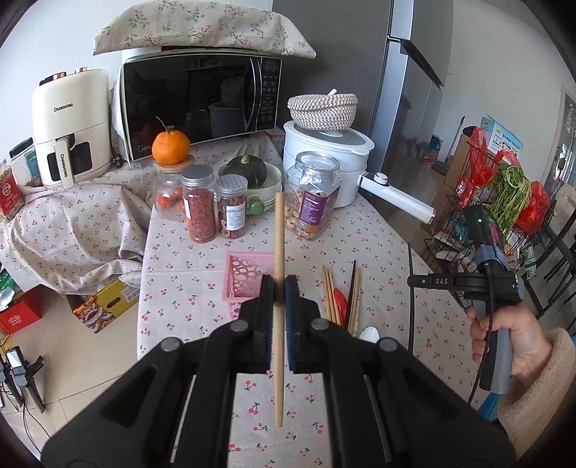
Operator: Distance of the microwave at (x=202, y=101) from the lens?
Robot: 47.0 centimetres.
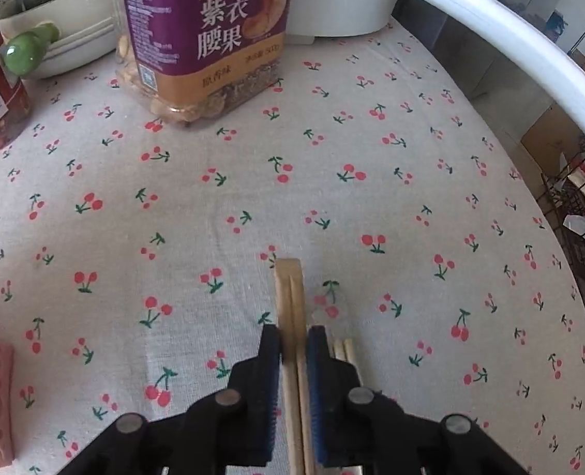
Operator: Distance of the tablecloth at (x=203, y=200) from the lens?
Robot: 16.0 centimetres.
